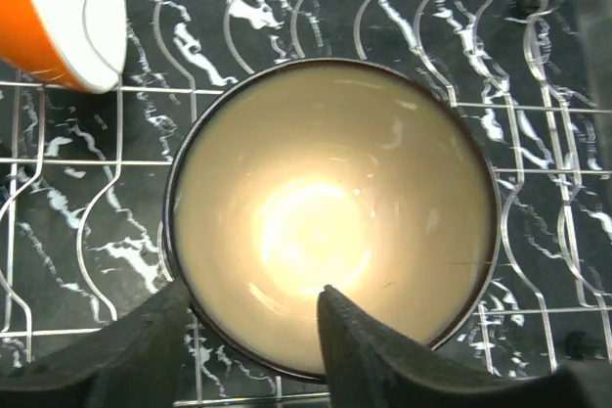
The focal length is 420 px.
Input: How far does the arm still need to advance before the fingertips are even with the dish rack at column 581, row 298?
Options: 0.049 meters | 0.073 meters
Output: 0.073 meters
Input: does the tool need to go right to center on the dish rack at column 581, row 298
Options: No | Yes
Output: Yes
